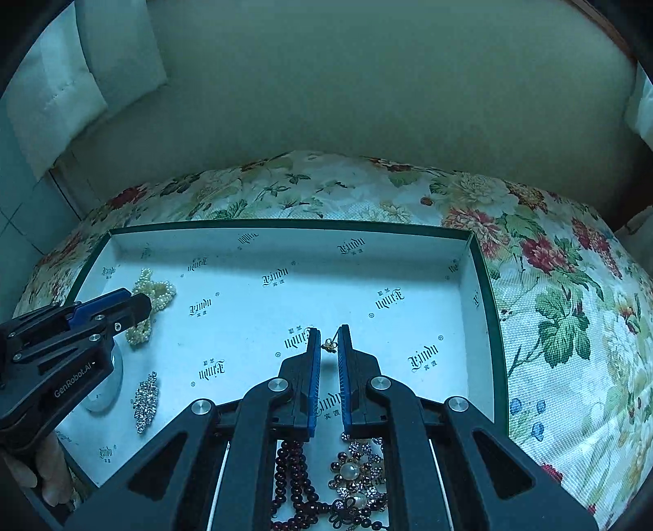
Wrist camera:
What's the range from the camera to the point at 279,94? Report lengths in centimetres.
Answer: about 27.8cm
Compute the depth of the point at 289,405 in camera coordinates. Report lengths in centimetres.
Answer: about 7.1cm
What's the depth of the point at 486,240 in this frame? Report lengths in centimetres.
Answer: about 20.2cm
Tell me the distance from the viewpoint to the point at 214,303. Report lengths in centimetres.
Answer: about 16.2cm
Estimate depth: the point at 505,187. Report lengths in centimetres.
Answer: about 25.2cm
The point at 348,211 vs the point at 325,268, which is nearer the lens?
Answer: the point at 325,268
